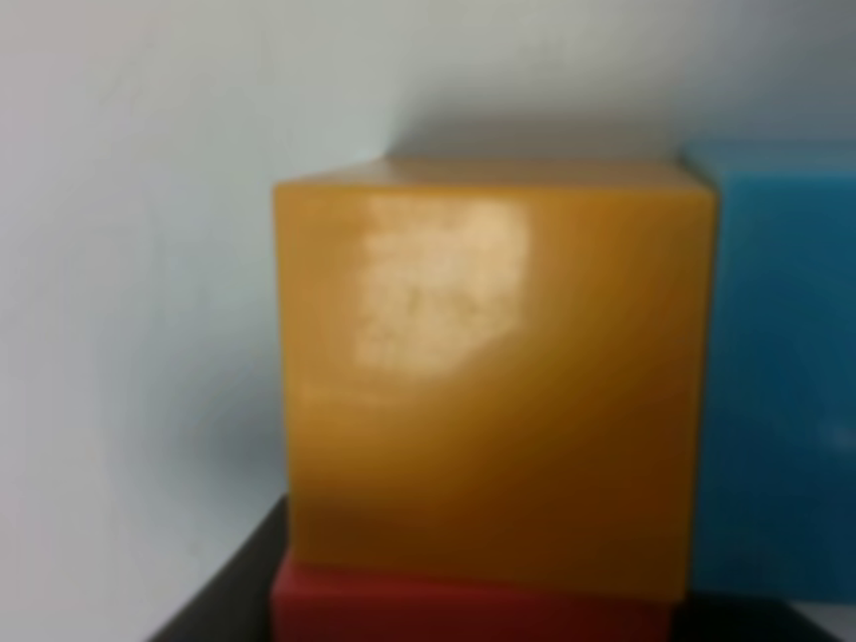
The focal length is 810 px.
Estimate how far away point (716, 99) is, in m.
0.106
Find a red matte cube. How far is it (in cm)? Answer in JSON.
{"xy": [325, 605], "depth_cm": 8.4}
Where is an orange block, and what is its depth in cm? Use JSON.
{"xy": [495, 320], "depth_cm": 7.7}
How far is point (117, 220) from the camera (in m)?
0.128
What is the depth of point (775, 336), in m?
0.075
